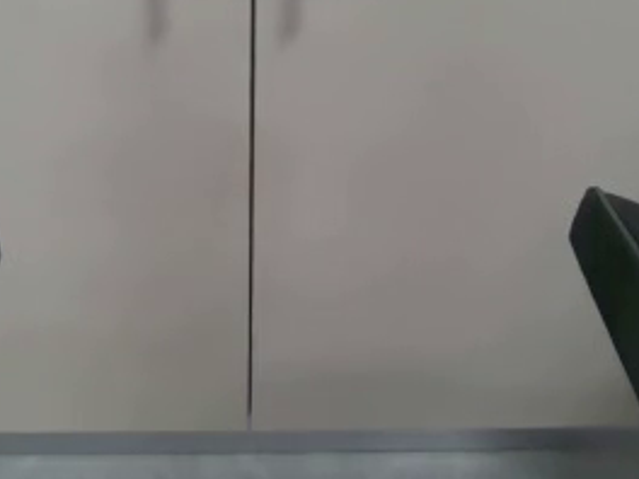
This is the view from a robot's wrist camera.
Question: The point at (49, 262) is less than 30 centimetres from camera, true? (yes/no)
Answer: no

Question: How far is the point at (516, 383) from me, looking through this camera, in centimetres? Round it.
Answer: 75

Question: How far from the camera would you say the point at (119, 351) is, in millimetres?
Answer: 662

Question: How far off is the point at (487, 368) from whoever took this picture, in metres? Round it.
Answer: 0.73

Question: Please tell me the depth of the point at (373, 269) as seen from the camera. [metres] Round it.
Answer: 0.63

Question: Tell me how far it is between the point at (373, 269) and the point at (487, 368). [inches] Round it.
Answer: 7

